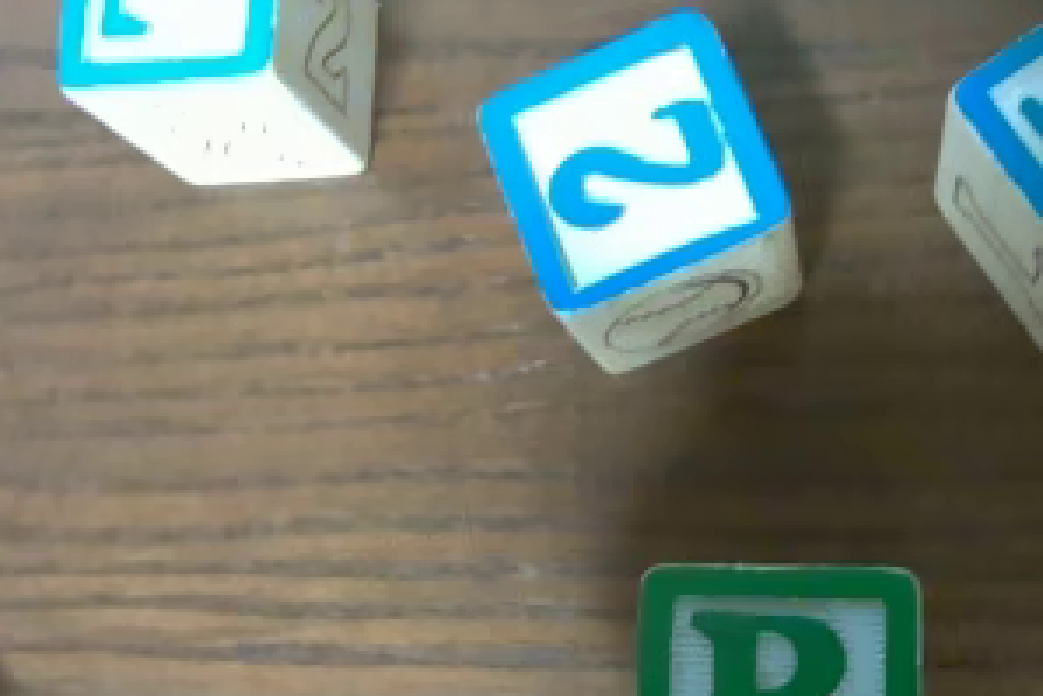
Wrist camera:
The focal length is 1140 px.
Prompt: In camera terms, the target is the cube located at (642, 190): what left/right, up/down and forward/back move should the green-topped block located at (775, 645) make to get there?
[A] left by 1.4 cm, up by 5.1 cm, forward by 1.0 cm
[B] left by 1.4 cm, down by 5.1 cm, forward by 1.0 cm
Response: A

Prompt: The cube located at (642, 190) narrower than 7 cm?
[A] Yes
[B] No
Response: A

